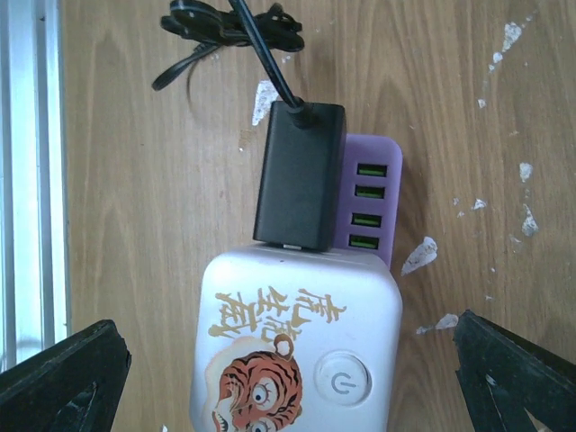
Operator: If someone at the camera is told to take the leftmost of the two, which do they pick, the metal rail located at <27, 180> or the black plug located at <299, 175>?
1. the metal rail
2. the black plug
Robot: 1
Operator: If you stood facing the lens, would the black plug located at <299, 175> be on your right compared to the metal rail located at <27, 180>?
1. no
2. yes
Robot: 1
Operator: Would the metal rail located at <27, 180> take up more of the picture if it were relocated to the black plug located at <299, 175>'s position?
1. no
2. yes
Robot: 2
